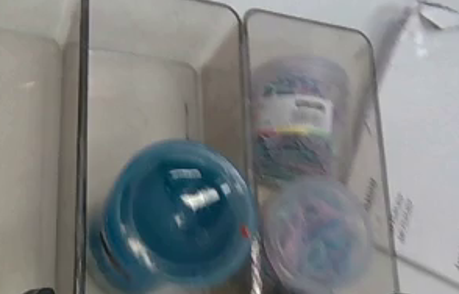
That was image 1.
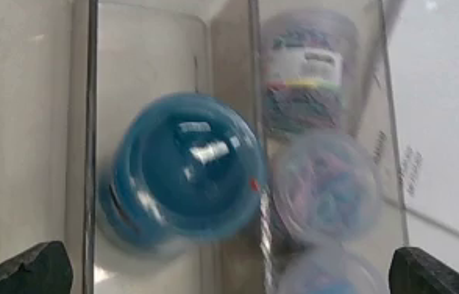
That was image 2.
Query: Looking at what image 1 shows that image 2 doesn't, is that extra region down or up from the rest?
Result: Up.
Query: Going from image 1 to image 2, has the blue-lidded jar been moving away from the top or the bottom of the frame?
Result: The bottom.
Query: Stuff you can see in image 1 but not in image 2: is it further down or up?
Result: Up.
